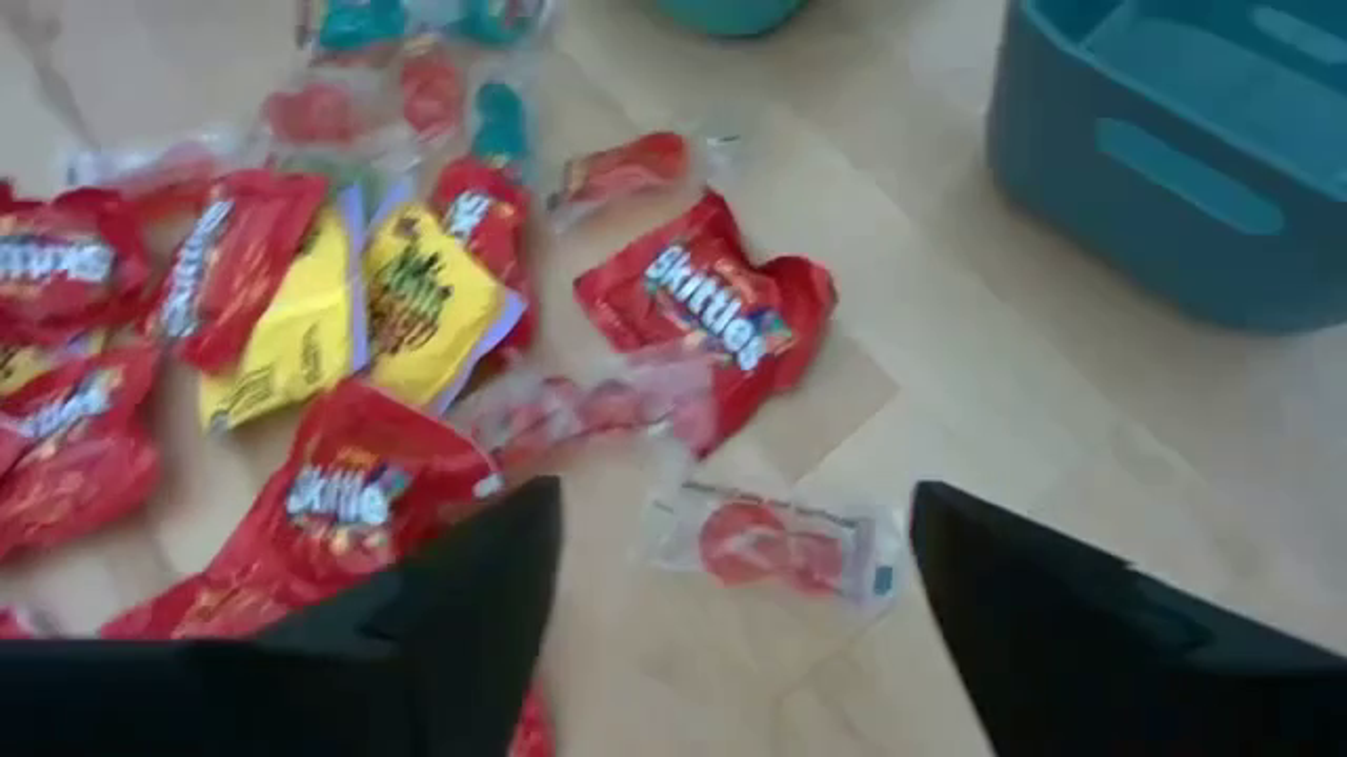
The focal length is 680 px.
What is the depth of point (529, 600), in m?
0.088
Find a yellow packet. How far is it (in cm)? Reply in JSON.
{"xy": [306, 350], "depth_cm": 24.0}
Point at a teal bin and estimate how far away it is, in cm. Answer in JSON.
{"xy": [1167, 118], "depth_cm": 15.8}
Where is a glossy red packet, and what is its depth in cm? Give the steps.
Location: (72, 244)
Edges: (74, 190), (74, 335)
Span in pixels = 335 - 190 = 145 px
Actual span ≈ 5.8 cm
Distance from the camera = focal length × actual span / span in pixels = 680 × 5.8 / 145 = 27.2 cm
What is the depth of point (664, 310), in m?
0.233
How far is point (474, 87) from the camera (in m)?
0.285
